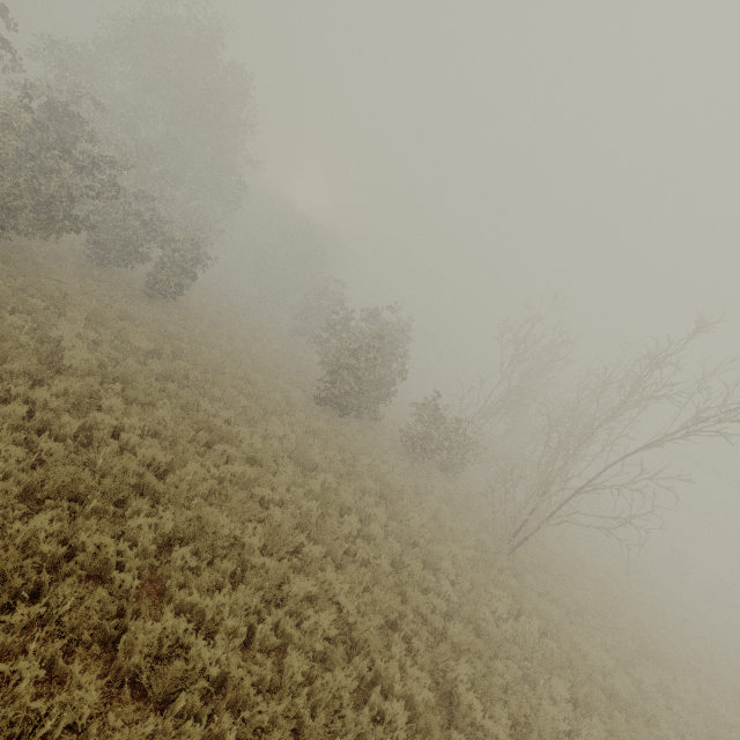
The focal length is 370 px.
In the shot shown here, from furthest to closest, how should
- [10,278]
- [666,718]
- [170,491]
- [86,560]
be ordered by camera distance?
[10,278] → [666,718] → [170,491] → [86,560]

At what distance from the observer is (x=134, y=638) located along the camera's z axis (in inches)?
172

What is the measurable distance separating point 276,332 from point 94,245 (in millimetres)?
16594

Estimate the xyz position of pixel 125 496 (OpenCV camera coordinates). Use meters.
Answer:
(-4.41, 2.29, 6.68)

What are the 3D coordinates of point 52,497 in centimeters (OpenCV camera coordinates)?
(-495, 199, 577)

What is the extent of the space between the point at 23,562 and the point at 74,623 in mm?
914

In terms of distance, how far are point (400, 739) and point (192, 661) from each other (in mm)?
3119

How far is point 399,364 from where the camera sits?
21.1 meters

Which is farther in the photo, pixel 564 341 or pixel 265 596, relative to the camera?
pixel 564 341

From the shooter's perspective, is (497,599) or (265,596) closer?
(265,596)

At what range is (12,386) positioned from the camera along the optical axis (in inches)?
285

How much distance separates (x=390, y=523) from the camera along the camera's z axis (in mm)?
11227

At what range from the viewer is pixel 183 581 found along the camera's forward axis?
567 centimetres

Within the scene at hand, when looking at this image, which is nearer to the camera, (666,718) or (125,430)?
(125,430)

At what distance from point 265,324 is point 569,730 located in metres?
32.5

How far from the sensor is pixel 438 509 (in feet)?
47.9

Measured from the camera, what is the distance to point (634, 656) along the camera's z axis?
1266 cm

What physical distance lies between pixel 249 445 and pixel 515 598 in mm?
9207

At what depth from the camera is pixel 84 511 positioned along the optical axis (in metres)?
5.82

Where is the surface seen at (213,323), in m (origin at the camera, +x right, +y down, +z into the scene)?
(-9.80, -2.93, 23.14)

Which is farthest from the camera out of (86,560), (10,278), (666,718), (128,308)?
(128,308)

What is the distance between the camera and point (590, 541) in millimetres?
26891
